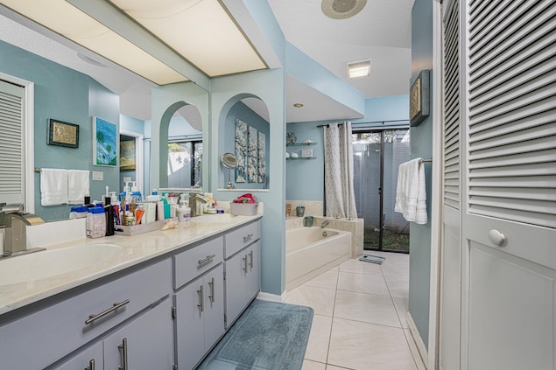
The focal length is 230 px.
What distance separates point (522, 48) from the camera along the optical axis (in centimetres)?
62

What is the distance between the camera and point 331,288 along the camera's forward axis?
101 inches

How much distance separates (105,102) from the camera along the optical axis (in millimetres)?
1367

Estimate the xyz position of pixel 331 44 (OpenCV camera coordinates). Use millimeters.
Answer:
(554, -1461, 2333)

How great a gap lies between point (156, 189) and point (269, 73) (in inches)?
59.3

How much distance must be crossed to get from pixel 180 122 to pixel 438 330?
8.04 feet

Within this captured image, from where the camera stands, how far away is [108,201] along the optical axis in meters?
1.34

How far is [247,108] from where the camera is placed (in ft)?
11.7

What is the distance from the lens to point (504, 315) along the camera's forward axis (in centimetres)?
69

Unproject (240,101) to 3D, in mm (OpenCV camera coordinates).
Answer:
(-555, -1229, 3330)

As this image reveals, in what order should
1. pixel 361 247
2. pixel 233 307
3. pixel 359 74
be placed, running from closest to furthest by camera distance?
pixel 233 307 → pixel 359 74 → pixel 361 247

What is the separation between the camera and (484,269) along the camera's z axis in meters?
0.79

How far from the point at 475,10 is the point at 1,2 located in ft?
6.34

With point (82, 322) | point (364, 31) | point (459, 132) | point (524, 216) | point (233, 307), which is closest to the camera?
point (524, 216)

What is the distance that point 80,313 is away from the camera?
76 centimetres

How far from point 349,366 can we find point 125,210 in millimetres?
1734

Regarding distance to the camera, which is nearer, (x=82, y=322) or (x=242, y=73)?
(x=82, y=322)

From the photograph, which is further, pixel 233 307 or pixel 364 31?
pixel 364 31

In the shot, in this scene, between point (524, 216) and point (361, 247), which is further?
point (361, 247)

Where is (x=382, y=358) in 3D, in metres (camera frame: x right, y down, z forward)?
(0.71, 1.17, 1.53)

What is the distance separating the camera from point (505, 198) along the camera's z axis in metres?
0.70

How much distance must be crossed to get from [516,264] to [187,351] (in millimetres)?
1506

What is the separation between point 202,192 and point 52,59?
142 cm
